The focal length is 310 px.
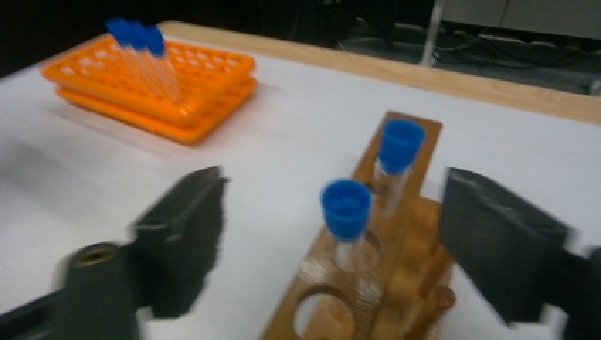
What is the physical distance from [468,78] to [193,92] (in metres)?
0.358

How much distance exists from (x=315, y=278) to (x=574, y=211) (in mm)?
234

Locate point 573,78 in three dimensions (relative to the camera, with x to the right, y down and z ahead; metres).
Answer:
(1.324, -0.440, 1.482)

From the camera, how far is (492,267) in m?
0.072

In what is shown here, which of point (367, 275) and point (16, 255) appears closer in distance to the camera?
point (367, 275)

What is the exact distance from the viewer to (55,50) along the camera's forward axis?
101.1 cm

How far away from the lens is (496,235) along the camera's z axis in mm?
70

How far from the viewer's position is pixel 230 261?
0.736 ft

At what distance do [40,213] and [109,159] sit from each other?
7.5 cm

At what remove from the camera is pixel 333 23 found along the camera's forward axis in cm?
181.6

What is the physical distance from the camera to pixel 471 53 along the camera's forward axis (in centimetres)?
172.5

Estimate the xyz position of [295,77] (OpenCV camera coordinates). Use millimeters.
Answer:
(-6, -123, 410)

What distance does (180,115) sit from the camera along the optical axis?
0.934 ft

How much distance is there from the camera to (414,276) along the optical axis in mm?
192

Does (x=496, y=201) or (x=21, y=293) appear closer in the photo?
(x=496, y=201)

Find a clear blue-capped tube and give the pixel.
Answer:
(346, 218)

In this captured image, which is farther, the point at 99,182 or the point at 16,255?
the point at 99,182

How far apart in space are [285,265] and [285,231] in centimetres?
2.9
